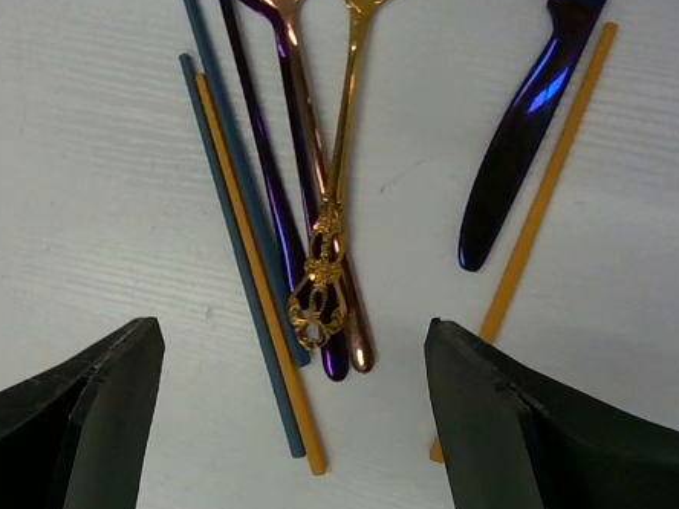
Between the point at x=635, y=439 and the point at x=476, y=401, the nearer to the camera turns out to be the point at x=635, y=439.
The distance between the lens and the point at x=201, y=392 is 11 in.
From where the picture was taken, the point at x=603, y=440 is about 3 in away.
